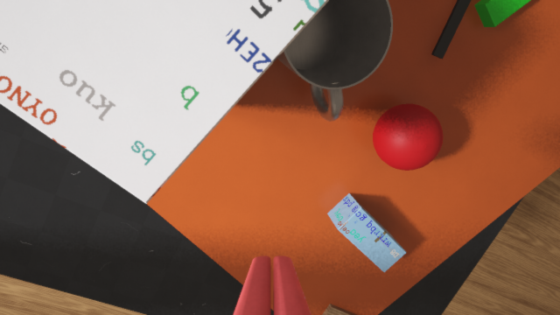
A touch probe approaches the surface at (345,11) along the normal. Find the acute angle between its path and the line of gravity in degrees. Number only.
87

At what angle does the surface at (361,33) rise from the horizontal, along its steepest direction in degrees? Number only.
87

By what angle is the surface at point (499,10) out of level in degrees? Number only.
0

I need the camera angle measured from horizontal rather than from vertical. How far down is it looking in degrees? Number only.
69

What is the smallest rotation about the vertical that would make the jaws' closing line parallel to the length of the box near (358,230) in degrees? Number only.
46

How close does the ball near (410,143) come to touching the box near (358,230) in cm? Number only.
4.4

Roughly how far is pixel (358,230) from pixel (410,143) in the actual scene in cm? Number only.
9.3

